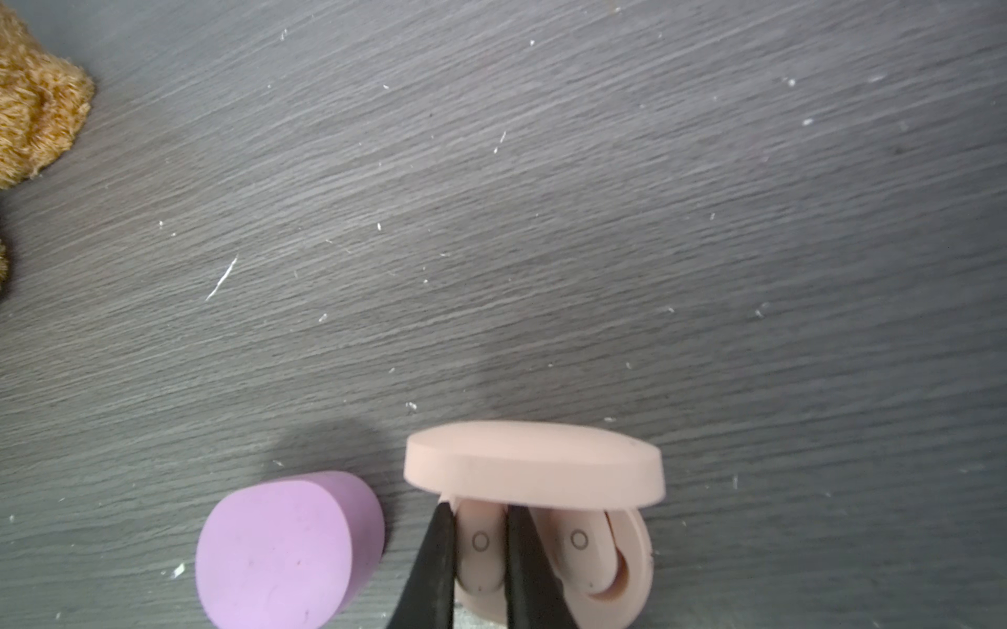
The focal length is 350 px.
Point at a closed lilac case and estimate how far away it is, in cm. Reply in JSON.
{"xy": [289, 549], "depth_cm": 10.6}
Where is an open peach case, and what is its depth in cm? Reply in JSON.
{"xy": [635, 556], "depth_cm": 8.9}
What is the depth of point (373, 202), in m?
0.15
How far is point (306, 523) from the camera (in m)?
0.11
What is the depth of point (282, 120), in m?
0.17
